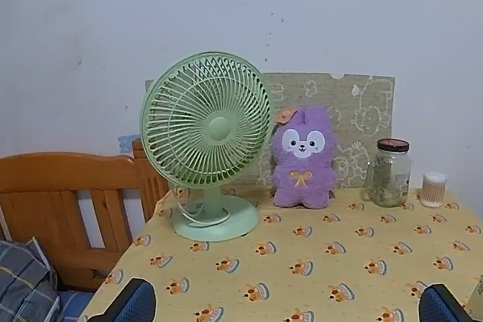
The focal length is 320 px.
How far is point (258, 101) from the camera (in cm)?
48.7
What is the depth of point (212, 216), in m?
0.593
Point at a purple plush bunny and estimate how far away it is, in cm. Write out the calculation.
Position in the image: (303, 145)
Edge pixels: (303, 108), (304, 206)
Apparent size = sqrt((304 - 303)^2 + (206 - 108)^2) = 98 px
Physical size: about 21.5 cm
Depth = focal length * physical size / apparent size = 320 * 21.5 / 98 = 70.2 cm
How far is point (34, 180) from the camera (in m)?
0.729
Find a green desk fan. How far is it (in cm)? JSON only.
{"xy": [208, 112], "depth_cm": 44.1}
